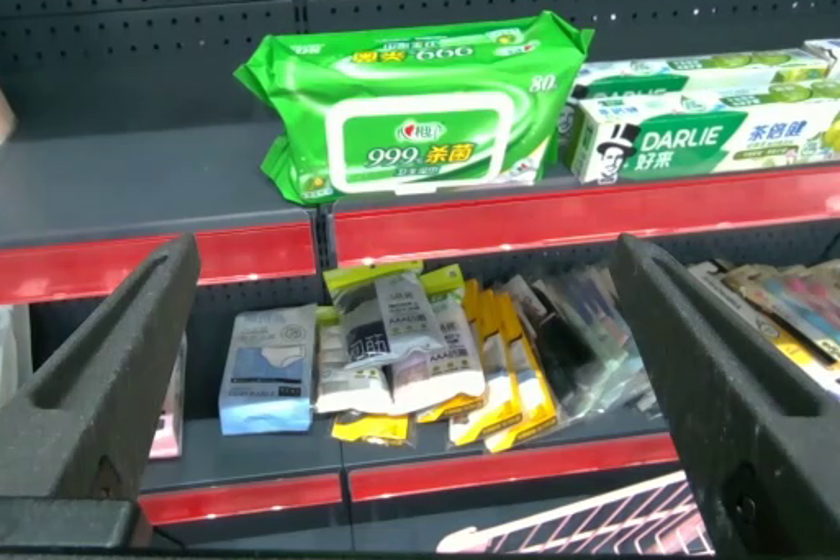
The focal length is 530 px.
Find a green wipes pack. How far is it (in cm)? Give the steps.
Position in the image: (410, 117)
Endpoints: (283, 120), (568, 95)
Size in pixels = √((568 − 283)² + (120 − 95)²) = 286 px
Physical size ≈ 18.1 cm
Distance = focal length × physical size / size in pixels = 530 × 18.1 / 286 = 33.5 cm
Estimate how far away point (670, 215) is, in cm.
42.3
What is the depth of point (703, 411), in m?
0.089
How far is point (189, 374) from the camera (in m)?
0.776
